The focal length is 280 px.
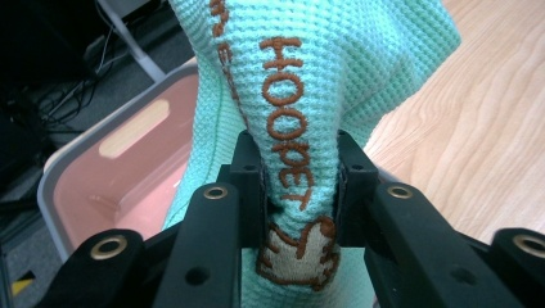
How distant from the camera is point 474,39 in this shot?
34.9 centimetres

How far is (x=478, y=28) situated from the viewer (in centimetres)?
35.6

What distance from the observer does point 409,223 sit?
63 millimetres

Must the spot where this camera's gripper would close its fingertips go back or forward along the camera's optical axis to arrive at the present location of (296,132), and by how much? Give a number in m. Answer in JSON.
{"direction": "back", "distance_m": 0.031}

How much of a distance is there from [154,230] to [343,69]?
273 millimetres

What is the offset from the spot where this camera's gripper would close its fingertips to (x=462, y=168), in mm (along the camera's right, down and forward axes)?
(172, 12, 155)

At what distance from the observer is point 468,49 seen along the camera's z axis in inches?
13.47

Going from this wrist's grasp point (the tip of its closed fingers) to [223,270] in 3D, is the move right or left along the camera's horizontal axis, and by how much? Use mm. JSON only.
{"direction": "left", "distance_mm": 19}

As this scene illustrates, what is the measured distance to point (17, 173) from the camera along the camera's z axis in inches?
52.03

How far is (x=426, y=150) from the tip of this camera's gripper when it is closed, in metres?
0.23

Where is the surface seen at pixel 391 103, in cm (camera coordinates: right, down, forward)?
(4.4, -1.9, 10.4)

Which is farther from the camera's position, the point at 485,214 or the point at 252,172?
the point at 485,214

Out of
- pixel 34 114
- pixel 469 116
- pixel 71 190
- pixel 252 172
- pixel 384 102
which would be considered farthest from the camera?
pixel 34 114

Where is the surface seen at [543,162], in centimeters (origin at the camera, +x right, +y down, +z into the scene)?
(24.9, 0.7, 25.5)

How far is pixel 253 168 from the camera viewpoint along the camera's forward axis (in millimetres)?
81

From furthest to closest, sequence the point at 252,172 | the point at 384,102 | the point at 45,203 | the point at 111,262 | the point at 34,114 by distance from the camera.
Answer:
the point at 34,114 > the point at 45,203 > the point at 384,102 > the point at 252,172 > the point at 111,262

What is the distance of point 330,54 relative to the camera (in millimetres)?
80

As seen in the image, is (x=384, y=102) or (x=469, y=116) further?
(x=469, y=116)

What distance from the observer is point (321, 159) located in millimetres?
84

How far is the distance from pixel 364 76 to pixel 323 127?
0.02 m

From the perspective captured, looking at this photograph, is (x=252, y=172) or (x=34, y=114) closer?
(x=252, y=172)

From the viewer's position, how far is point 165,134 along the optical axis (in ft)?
1.01

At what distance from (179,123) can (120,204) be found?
114mm

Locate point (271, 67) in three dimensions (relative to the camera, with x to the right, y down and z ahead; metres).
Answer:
(0.000, -0.024, 0.078)

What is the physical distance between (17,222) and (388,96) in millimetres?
1651

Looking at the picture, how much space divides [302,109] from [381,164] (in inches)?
9.07
